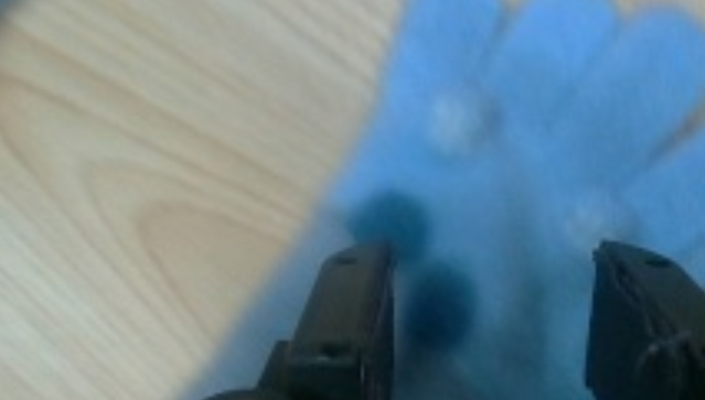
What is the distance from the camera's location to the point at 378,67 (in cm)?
14.2

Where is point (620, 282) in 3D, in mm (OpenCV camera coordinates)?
(34, 10, 88)

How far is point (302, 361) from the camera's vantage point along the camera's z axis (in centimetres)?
7.3

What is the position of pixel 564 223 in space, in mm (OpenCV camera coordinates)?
(38, 4, 127)

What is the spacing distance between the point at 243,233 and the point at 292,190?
1.2 centimetres

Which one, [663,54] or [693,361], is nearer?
[693,361]

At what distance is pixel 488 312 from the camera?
4.90 inches

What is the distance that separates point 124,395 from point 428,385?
0.053m

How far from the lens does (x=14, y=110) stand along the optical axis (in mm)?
148

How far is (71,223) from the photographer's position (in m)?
0.139

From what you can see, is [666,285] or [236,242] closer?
[666,285]

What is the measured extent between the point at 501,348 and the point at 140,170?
75mm

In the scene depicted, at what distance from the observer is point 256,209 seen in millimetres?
136

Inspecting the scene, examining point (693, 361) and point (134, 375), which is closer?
point (693, 361)

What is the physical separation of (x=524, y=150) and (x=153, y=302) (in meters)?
0.073

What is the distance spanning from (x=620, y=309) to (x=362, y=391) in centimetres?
3.5

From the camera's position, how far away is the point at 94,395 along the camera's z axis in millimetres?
128

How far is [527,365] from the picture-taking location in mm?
121

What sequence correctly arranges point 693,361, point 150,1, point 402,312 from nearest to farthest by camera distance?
1. point 693,361
2. point 402,312
3. point 150,1

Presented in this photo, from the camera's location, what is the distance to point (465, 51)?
0.140 meters

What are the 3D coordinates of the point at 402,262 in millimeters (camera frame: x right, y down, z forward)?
(9, 12, 129)

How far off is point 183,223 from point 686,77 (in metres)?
0.098

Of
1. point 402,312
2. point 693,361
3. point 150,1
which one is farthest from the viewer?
point 150,1
